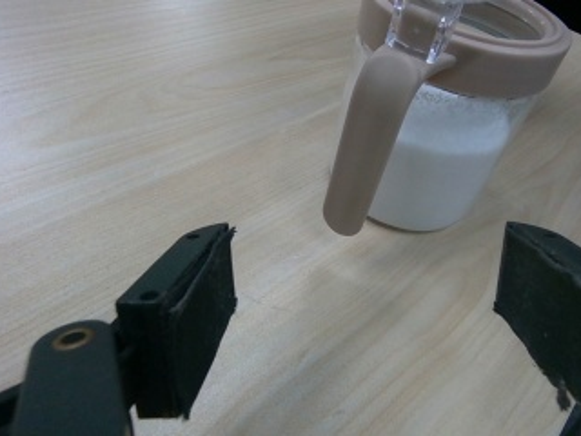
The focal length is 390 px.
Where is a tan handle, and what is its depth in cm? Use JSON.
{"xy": [393, 77], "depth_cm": 11.4}
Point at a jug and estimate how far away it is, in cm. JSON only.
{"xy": [456, 59], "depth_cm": 12.4}
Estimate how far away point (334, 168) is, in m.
0.140
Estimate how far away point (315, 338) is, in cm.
14.6
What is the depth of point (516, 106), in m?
0.143
